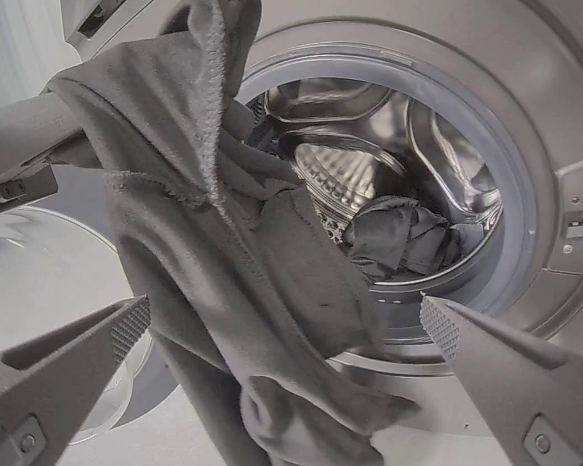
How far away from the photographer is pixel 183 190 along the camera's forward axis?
0.336ft

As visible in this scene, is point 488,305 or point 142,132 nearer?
point 142,132

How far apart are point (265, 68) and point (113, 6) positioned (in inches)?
7.85

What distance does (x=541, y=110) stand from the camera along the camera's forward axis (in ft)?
0.450

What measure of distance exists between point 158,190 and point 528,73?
205 mm

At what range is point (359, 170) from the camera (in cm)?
56.5

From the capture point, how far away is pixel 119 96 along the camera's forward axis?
3.31 inches

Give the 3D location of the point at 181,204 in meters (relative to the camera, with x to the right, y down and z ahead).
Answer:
(-0.040, -0.009, 0.104)

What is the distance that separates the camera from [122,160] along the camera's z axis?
0.289ft

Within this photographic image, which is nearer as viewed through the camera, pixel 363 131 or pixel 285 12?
pixel 285 12

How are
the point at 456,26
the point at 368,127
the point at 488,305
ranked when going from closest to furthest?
the point at 456,26 < the point at 488,305 < the point at 368,127

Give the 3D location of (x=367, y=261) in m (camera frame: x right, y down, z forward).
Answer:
(0.107, 0.043, 0.417)

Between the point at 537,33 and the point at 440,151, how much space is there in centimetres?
36.7

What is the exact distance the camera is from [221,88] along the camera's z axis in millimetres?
89

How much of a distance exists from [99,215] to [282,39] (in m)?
0.270

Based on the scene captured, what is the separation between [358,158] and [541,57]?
1.440 feet

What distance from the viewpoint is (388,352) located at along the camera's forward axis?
361 millimetres

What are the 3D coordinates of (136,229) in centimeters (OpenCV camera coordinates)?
(-5.5, 0.1, 9.8)

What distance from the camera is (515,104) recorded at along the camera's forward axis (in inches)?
5.67

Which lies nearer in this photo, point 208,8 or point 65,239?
point 208,8

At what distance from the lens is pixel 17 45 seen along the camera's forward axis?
124.3 cm

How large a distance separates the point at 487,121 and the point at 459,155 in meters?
0.339

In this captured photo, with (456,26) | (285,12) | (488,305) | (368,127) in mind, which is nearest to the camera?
(456,26)
